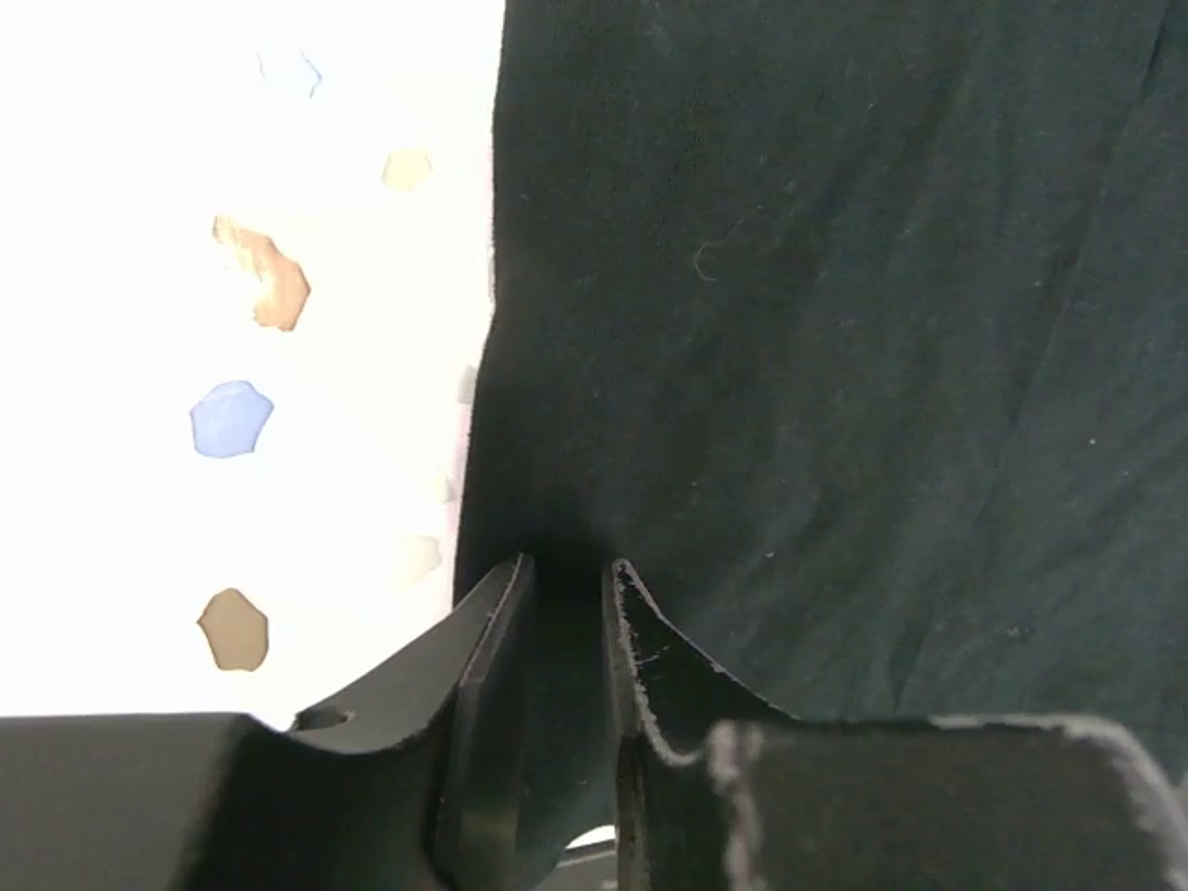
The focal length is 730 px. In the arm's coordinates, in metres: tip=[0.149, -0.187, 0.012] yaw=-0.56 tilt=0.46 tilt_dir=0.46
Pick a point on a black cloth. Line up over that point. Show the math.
Black cloth: pixel (836, 361)
Where the gripper would land: (563, 564)
Gap right in the picture: about 0.058 m
Gap up in the picture: about 0.040 m
Picture right, in the arm's axes = (cos(yaw), sin(yaw)) = (cos(-0.56), sin(-0.56)) = (0.847, -0.531)
Picture up, in the arm's axes = (-sin(yaw), cos(yaw)) = (0.531, 0.847)
Move = gap right * picture right + gap up * picture up = 0.058 * (0.847, -0.531) + 0.040 * (0.531, 0.847) = (0.070, 0.003) m
Goal = tip + move = (0.149, -0.187) + (0.070, 0.003) = (0.219, -0.184) m
Distance to move = sqrt(0.070^2 + 0.003^2) = 0.070 m
Lined up before moving (within 0.02 m)? 0.070 >= 0.02, so no
